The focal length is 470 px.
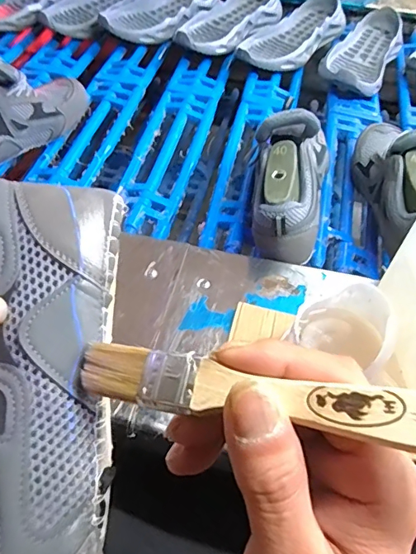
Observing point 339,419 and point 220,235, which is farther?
point 220,235

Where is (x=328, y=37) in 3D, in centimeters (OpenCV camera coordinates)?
(24.9, -49.3, 95.4)

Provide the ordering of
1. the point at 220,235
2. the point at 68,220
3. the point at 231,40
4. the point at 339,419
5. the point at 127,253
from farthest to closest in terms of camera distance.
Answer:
the point at 231,40 → the point at 220,235 → the point at 127,253 → the point at 68,220 → the point at 339,419

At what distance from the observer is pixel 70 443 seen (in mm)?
217

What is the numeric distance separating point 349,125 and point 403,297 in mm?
486

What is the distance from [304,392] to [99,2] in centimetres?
108.0

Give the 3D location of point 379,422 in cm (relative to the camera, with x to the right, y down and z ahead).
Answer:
(5.9, 5.0, 16.1)

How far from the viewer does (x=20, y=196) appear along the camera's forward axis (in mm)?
244

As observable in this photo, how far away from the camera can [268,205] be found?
521 mm

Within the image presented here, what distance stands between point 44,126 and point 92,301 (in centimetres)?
55.7

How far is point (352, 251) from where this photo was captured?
0.616 metres

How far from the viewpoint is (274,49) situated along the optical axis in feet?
3.022

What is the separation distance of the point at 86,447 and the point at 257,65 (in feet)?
2.650

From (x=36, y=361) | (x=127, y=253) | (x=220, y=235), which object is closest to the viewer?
(x=36, y=361)

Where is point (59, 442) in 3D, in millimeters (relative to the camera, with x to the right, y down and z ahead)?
(-68, 75, 214)

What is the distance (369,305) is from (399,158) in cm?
22.3

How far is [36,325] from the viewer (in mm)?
220

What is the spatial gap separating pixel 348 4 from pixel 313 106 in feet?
0.781

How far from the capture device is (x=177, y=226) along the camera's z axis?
96.8cm

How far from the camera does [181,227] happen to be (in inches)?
38.04

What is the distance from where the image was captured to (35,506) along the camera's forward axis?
202 millimetres

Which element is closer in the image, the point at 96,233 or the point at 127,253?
the point at 96,233

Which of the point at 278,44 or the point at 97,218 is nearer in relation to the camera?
the point at 97,218
